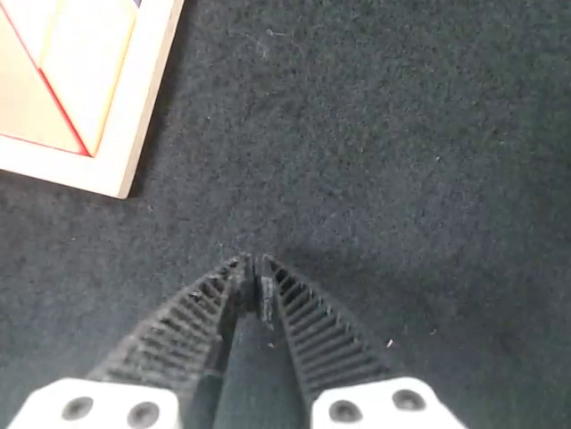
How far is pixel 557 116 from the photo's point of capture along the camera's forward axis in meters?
0.146

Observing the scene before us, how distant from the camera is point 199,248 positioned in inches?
5.66

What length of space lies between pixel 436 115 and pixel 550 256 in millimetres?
64

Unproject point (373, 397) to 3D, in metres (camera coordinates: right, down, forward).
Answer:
(0.017, 0.035, 0.076)

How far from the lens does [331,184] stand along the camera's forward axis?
14.5 cm

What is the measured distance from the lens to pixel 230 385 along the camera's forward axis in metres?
0.149

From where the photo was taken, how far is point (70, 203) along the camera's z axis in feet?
0.468

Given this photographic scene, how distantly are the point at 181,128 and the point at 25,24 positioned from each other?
0.064 metres

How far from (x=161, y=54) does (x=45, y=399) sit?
112 mm

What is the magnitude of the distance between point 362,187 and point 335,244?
0.023 meters

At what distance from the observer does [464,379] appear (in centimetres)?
14.2

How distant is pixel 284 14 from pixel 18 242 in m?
0.124

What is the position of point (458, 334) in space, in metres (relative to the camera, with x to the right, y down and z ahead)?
(0.062, 0.044, 0.143)

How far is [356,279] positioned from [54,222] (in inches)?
4.23

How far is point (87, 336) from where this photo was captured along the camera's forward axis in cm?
14.3

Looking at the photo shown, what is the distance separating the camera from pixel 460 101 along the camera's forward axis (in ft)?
0.478

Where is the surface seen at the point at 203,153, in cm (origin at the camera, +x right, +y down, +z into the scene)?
(-2.7, -1.9, 14.1)

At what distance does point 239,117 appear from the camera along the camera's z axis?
142 mm
